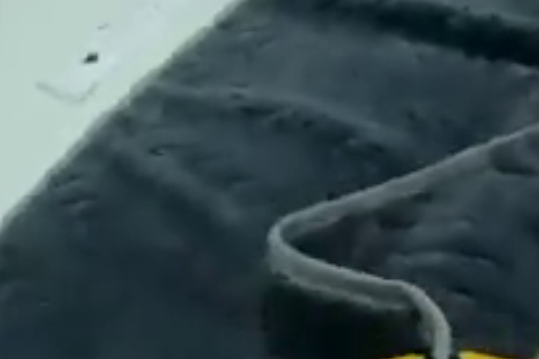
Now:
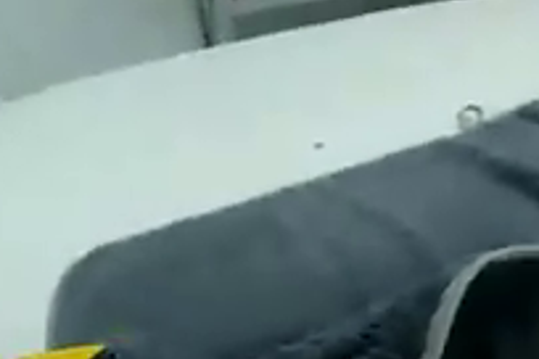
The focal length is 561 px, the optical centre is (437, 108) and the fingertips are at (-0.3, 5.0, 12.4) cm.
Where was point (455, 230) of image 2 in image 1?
[397, 112]
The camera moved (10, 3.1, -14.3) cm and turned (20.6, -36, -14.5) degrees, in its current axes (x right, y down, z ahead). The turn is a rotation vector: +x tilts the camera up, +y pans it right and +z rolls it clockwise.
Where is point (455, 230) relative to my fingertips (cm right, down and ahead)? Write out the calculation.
Same point in image 1: (397, 112)
Lens distortion: small
With the camera's turn undone = (397, 112) rotated by (-20.6, 36, 14.5) degrees = (768, 390)
Disparity in x = 768 − 455 = 313 px
Pixels from centre = 768 − 437 = 331 px
Depth = (focal length × move right − pixels from centre × move ahead) / disparity = (561 × 10 − 331 × (-14.3)) / 313 = (5610 − (-4733.3)) / 313 = 10343.3 / 313 = 33.0 cm
Right of the camera ≈ 1.1 cm
Down from the camera ≈ 7.3 cm
From the fingertips = (right, down, depth) − fingertips = (1.1, 7.3, 33.0) − (-0.3, 5.0, 12.4) = (1.4, 2.3, 20.6) cm
Would the fingertips close on that exact spot? no
